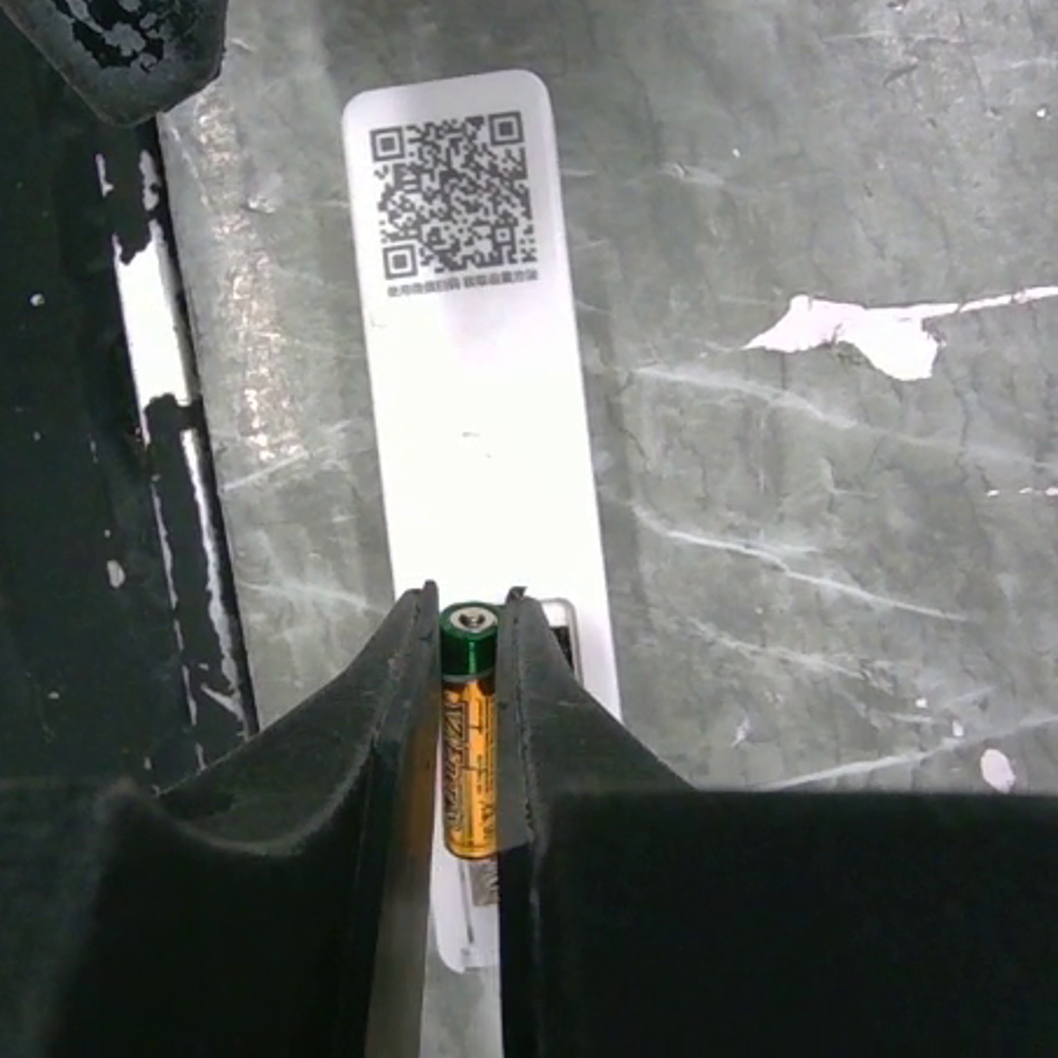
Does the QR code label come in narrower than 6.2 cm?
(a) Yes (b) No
a
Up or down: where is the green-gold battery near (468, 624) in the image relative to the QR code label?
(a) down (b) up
a
